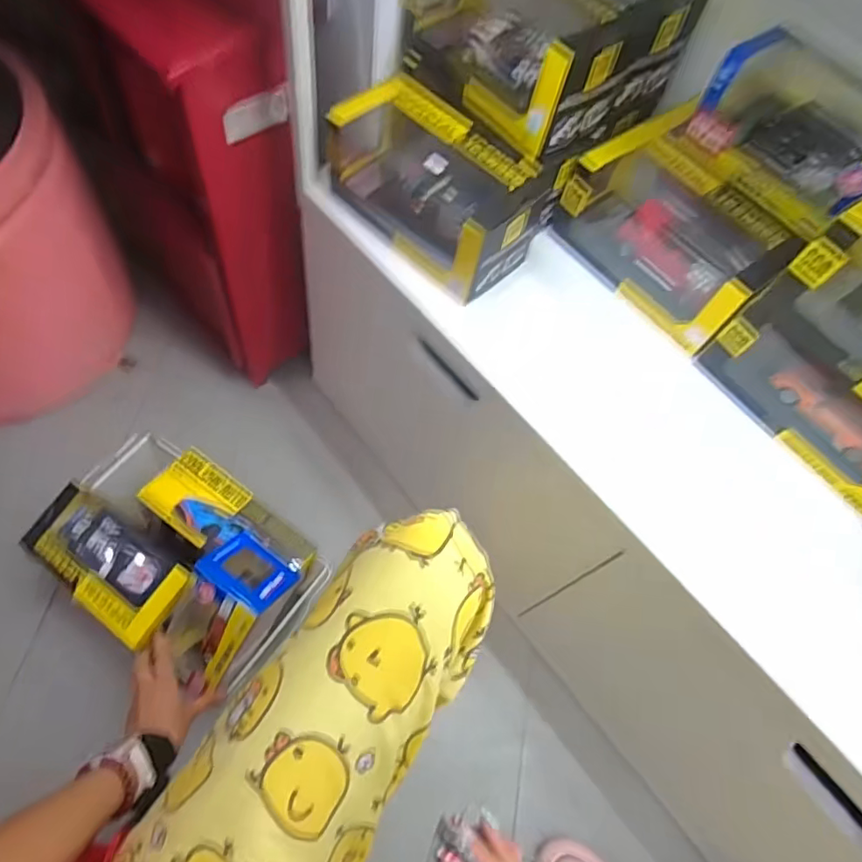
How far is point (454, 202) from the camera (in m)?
0.608
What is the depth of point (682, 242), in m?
0.601
